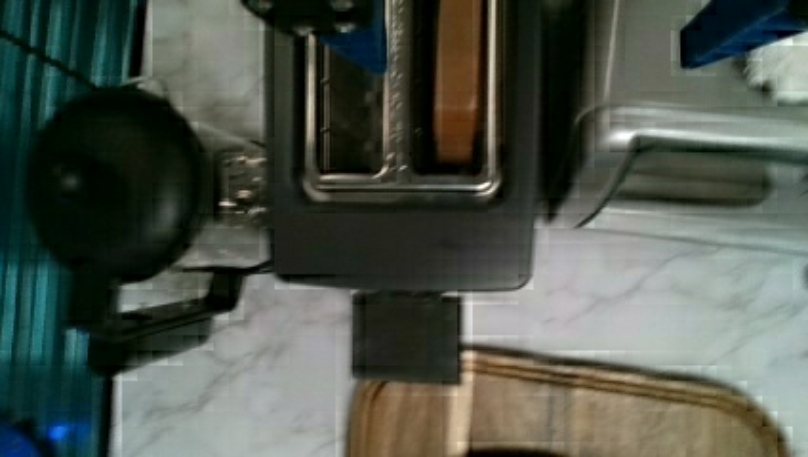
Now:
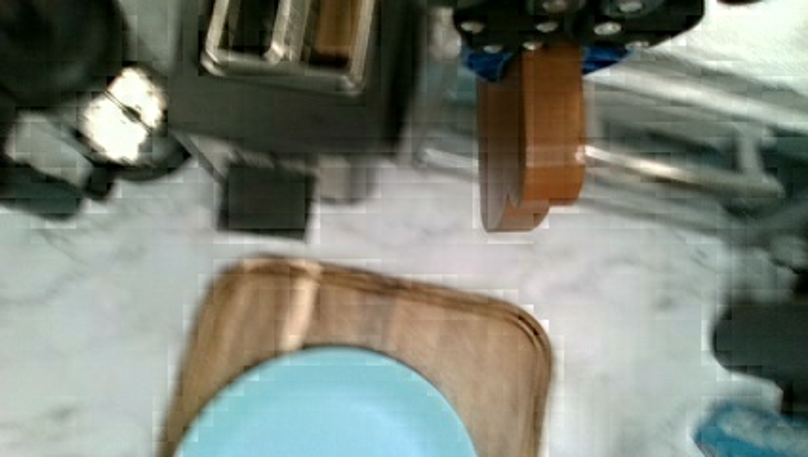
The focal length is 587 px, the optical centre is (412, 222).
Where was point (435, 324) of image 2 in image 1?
[627, 417]
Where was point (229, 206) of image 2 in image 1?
[363, 352]
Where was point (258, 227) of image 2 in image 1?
[396, 374]
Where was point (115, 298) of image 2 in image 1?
[265, 399]
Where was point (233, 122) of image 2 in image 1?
[350, 263]
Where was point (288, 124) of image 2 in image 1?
[416, 257]
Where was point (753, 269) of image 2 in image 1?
out of view
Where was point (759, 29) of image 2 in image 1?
out of view
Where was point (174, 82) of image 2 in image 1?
[277, 222]
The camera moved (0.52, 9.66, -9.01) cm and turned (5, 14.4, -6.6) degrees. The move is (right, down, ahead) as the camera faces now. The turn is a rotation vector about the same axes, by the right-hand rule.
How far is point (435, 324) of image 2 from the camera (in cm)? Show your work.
Same point in image 1: (627, 417)
Lens distortion: small
Corrected for the turn = (627, 417) rotated by (-5, -14.4, 6.6) degrees = (450, 479)
Disparity in y = 479 - 324 = 155 px
Pixels from centre = 479 - 222 = 257 px
Depth = (focal length · move down - pixels from centre · move ahead) / disparity = (587 · 9.66 - 257 · (-9.01)) / 155 = (5670.42 - (-2315.57)) / 155 = 7985.99 / 155 = 51.5 cm
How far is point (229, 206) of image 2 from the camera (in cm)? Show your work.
Same point in image 1: (363, 352)
Lens distortion: small
Corrected for the turn = (363, 352) rotated by (-5, -14.4, 6.6) degrees = (186, 400)
Disparity in y = 400 - 206 = 194 px
Pixels from centre = 400 - 222 = 178 px
Depth = (focal length · move down - pixels from centre · move ahead) / disparity = (587 · 9.66 - 178 · (-9.01)) / 194 = (5670.42 - (-1603.78)) / 194 = 7274.2 / 194 = 37.5 cm
